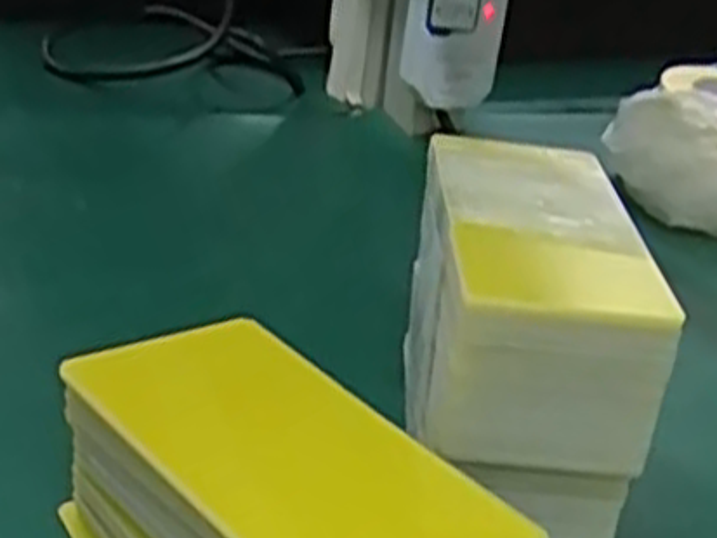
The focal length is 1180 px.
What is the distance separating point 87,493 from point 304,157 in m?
0.41

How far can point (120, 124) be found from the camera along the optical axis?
2.284ft

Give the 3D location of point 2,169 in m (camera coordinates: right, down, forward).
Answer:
(-0.188, -0.052, 0.640)

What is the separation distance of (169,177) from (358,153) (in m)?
0.14

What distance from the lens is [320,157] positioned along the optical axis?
2.531 feet

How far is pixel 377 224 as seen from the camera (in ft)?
2.63

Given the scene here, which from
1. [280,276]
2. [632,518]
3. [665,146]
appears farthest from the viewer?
[280,276]

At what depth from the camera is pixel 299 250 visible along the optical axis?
0.77 metres

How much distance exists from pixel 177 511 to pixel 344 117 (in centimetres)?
49.9

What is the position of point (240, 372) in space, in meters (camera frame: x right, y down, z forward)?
(-0.037, 0.032, 0.370)

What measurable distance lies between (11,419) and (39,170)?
0.25m

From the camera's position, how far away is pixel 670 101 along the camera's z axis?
68.4 cm

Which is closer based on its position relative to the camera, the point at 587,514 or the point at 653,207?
the point at 587,514

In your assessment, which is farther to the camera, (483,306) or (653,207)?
(653,207)

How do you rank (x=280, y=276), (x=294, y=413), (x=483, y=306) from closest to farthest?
(x=483, y=306) < (x=294, y=413) < (x=280, y=276)

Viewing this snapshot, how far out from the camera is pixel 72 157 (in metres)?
0.68

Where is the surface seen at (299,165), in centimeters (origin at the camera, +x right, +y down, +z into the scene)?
(-3.7, -6.5, 75.1)

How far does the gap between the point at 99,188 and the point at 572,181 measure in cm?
34.8

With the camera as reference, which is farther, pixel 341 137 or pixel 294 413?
pixel 341 137

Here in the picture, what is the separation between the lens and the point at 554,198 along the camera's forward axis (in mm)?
415

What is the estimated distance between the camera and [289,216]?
0.75 metres

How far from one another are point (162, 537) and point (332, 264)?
0.46 metres

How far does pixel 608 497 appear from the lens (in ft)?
1.24
